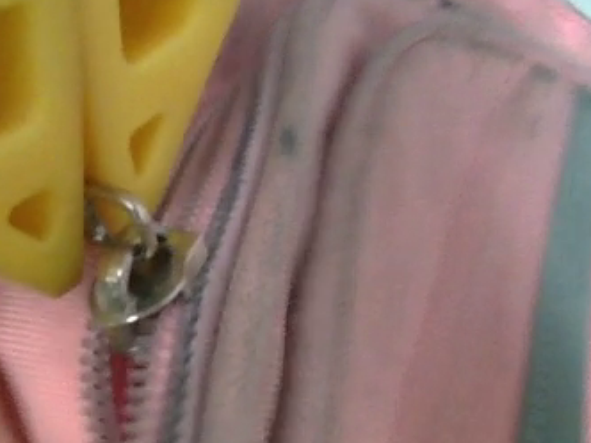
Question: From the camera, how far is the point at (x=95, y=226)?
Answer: around 2.8 in

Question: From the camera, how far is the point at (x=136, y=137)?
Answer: around 2.8 in

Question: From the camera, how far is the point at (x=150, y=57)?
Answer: around 2.5 in

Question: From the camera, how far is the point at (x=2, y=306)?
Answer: around 3.7 in

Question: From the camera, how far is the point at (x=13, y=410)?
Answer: around 3.6 in

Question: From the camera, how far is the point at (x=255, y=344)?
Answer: around 3.1 in

